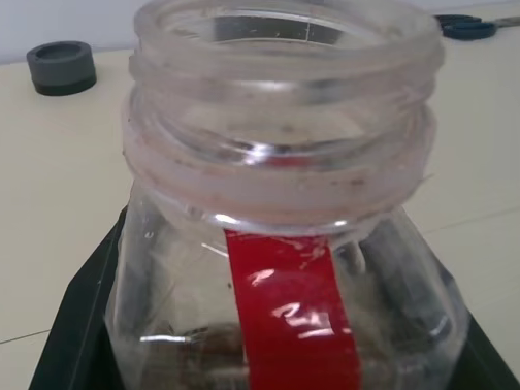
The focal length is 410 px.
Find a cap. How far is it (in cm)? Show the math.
Location: (62, 70)
Edges: (31, 74), (92, 62)
Size in the image = √((92 - 31)² + (74 - 62)²) = 62 px
True size ≈ 6.8 cm
Depth = focal length × true size / size in the image = 410 × 6.8 / 62 = 45.0 cm
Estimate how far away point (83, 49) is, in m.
0.42
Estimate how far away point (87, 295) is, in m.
0.07
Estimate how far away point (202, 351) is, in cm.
7.6
